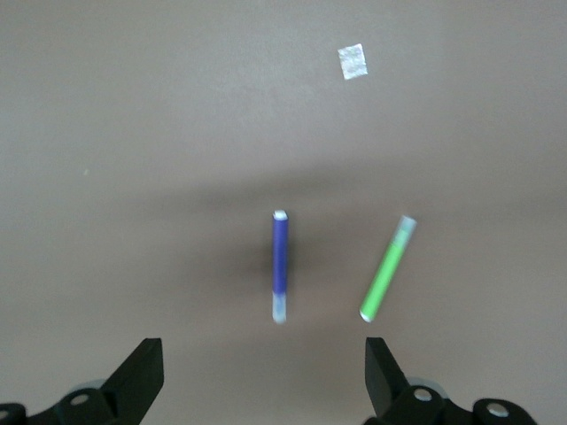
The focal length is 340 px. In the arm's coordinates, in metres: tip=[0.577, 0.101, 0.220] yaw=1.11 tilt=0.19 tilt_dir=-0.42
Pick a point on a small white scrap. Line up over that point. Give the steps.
Small white scrap: at (353, 62)
Spot straight below the gripper: (274, 218)
Offset right in the picture ≈ 0.083 m
Offset up in the picture ≈ 0.159 m
Picture right, in the arm's axes = (cos(yaw), sin(yaw)) = (cos(1.11), sin(1.11)) = (0.445, 0.896)
Picture up, in the arm's axes = (-sin(yaw), cos(yaw)) = (-0.896, 0.445)
Move = offset right * picture right + offset up * picture up = 0.083 * (0.445, 0.896) + 0.159 * (-0.896, 0.445) = (-0.106, 0.145) m
Target = tip + move = (0.577, 0.101) + (-0.106, 0.145) = (0.471, 0.246) m
Length of the move = sqrt((-0.106)^2 + 0.145^2) = 0.180 m
Lined up before the move (within 0.02 m)? 0.180 >= 0.02, so no
